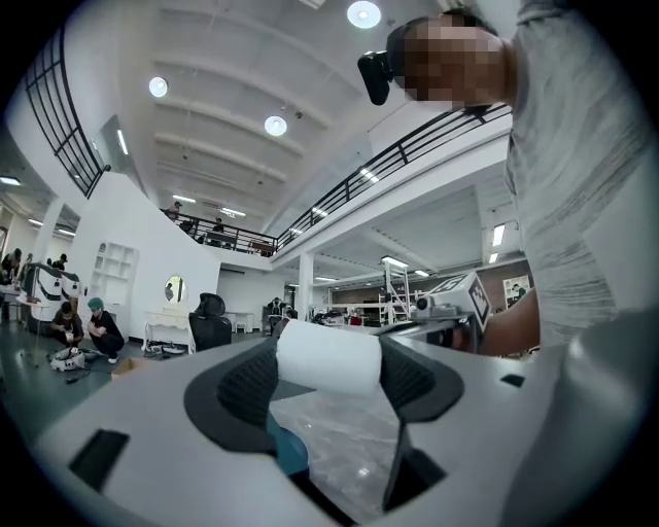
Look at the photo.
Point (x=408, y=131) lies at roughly 2056 millimetres from the camera.
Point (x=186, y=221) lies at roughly 3726 millimetres from the camera.
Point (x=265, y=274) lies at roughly 5563 millimetres from the camera.
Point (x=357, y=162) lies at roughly 3539 millimetres from the camera.
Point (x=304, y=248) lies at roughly 3601 millimetres from the camera.
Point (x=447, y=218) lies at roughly 2388 millimetres from the camera.
